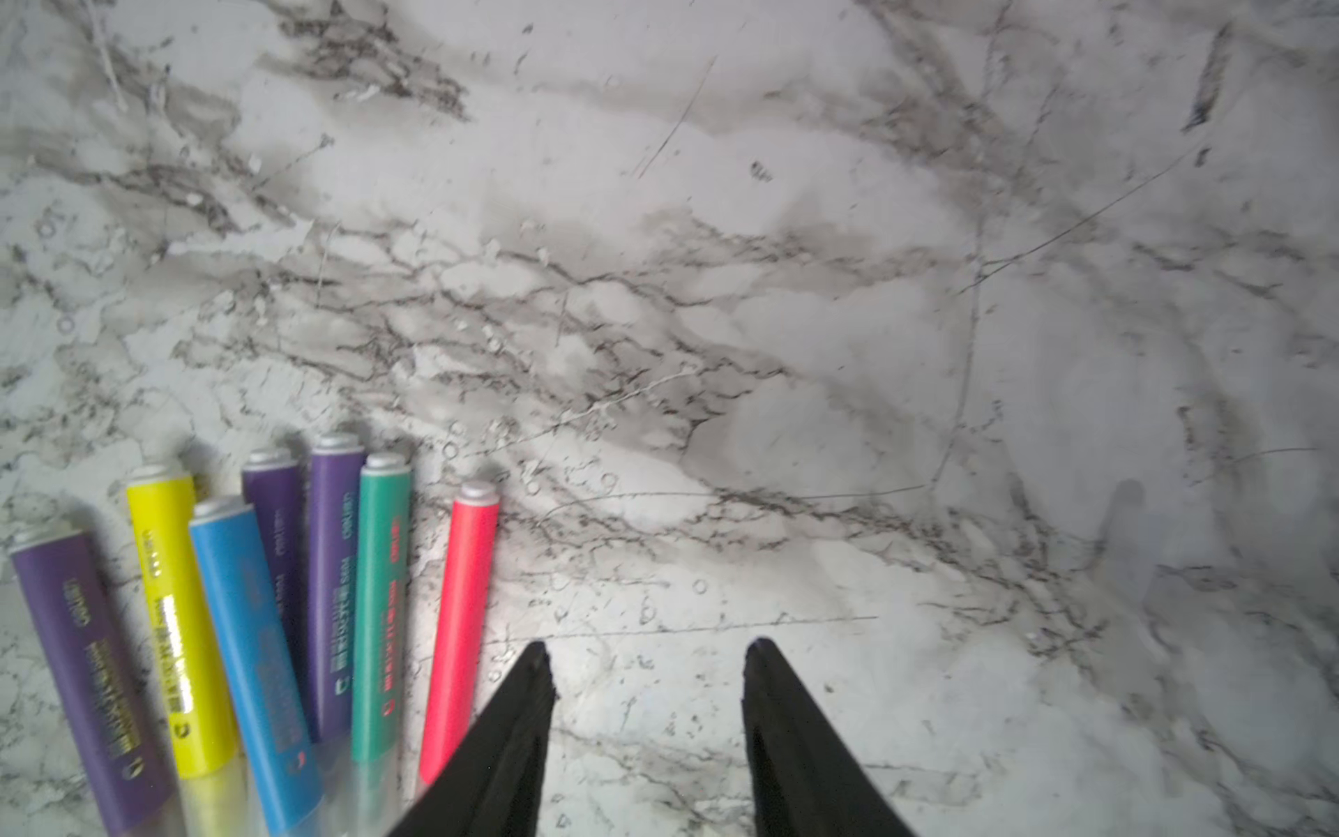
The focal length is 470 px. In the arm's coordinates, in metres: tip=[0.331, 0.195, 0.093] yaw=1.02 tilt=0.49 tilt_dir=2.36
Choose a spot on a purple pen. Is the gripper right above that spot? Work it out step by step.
Purple pen: at (132, 789)
Going straight down, the gripper lands at: (629, 548)
Offset right in the picture ≈ -0.170 m
Offset up in the picture ≈ -0.073 m
Picture right, in the arm's axes = (cos(yaw), sin(yaw)) = (cos(1.02), sin(1.02)) = (0.523, 0.852)
Picture up, in the arm's axes = (-sin(yaw), cos(yaw)) = (-0.852, 0.523)
Move = offset right × picture right + offset up × picture up = -0.170 × (0.523, 0.852) + (-0.073) × (-0.852, 0.523) = (-0.027, -0.183) m
Goal = tip + move = (0.331, 0.195) + (-0.027, -0.183) = (0.304, 0.012) m
Distance to move = √((-0.027)² + (-0.183)²) = 0.185 m
Lined up (within 0.02 m)? 0.185 ≥ 0.02, so no
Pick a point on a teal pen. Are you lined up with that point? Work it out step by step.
Teal pen: at (383, 492)
Going straight down, the gripper lands at: (629, 548)
Offset right in the picture ≈ -0.085 m
Offset up in the picture ≈ 0.024 m
Picture right, in the arm's axes = (cos(yaw), sin(yaw)) = (cos(1.02), sin(1.02)) = (0.523, 0.852)
Picture up, in the arm's axes = (-sin(yaw), cos(yaw)) = (-0.852, 0.523)
Move = offset right × picture right + offset up × picture up = -0.085 × (0.523, 0.852) + 0.024 × (-0.852, 0.523) = (-0.065, -0.060) m
Goal = tip + move = (0.331, 0.195) + (-0.065, -0.060) = (0.266, 0.135) m
Distance to move = √((-0.065)² + (-0.060)²) = 0.088 m
Lined up (within 0.02 m)? 0.088 ≥ 0.02, so no
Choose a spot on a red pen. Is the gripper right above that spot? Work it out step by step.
Red pen: at (476, 503)
Going straight down, the gripper lands at: (629, 548)
Offset right in the picture ≈ -0.054 m
Offset up in the picture ≈ 0.020 m
Picture right, in the arm's axes = (cos(yaw), sin(yaw)) = (cos(1.02), sin(1.02)) = (0.523, 0.852)
Picture up, in the arm's axes = (-sin(yaw), cos(yaw)) = (-0.852, 0.523)
Move = offset right × picture right + offset up × picture up = -0.054 × (0.523, 0.852) + 0.020 × (-0.852, 0.523) = (-0.045, -0.036) m
Goal = tip + move = (0.331, 0.195) + (-0.045, -0.036) = (0.286, 0.159) m
Distance to move = √((-0.045)² + (-0.036)²) = 0.058 m
Lined up (within 0.02 m)? 0.058 ≥ 0.02, so no
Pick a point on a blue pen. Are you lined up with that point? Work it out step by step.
Blue pen: at (225, 530)
Going straight down, the gripper lands at: (629, 548)
Offset right in the picture ≈ -0.126 m
Offset up in the picture ≈ 0.016 m
Picture right, in the arm's axes = (cos(yaw), sin(yaw)) = (cos(1.02), sin(1.02)) = (0.523, 0.852)
Picture up, in the arm's axes = (-sin(yaw), cos(yaw)) = (-0.852, 0.523)
Move = offset right × picture right + offset up × picture up = -0.126 × (0.523, 0.852) + 0.016 × (-0.852, 0.523) = (-0.080, -0.099) m
Goal = tip + move = (0.331, 0.195) + (-0.080, -0.099) = (0.251, 0.096) m
Distance to move = √((-0.080)² + (-0.099)²) = 0.127 m
Lined up (within 0.02 m)? 0.127 ≥ 0.02, so no
